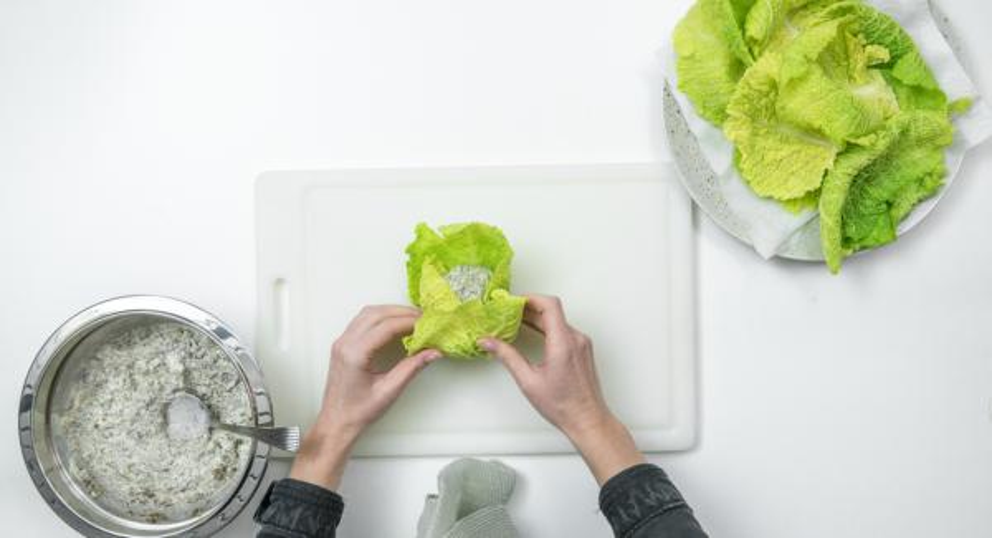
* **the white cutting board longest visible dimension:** 410mm.
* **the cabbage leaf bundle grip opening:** 103mm.
